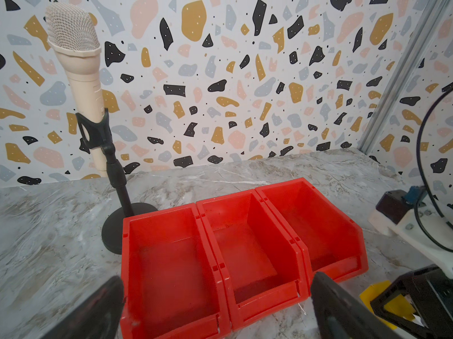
Question: Advance the TCP 12 centimeters along its approach direction: would it remain short of the black round-based stand at column 114, row 230? Write 1 for yes and 0 for no.
Answer: 1

Question: Does reaching the black round-based stand at column 114, row 230 mean moving the hand left or right?
Answer: Left.

